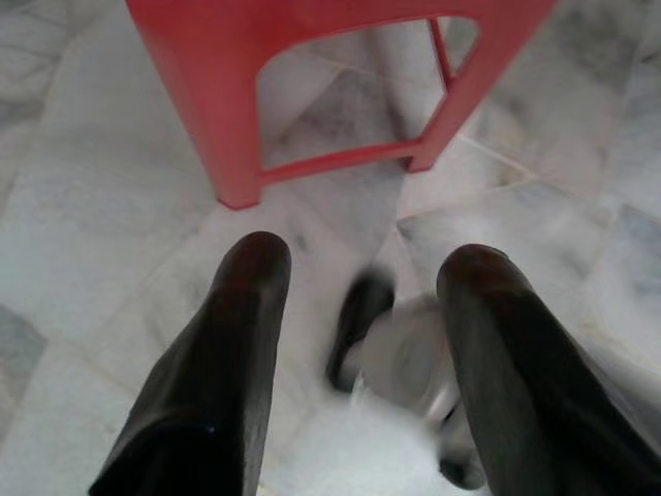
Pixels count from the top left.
| distance camera to the spot at pixel (172, 24) | 21 cm |
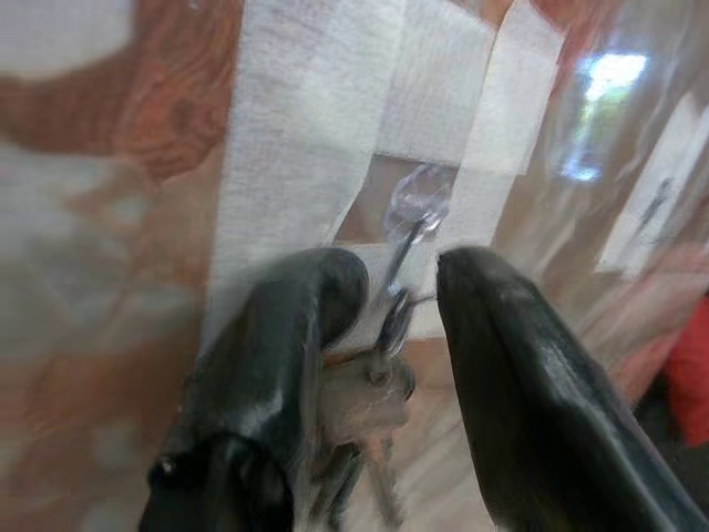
| distance camera to the spot at pixel (83, 27) | 6 cm |
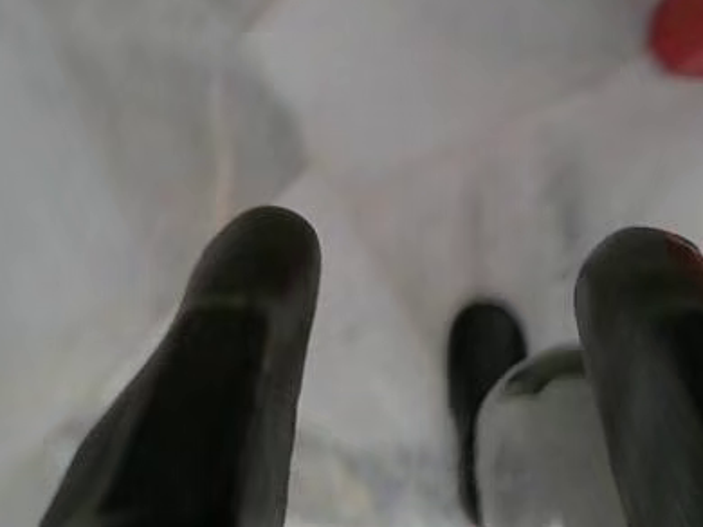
| distance camera to the spot at pixel (442, 412) | 66 cm |
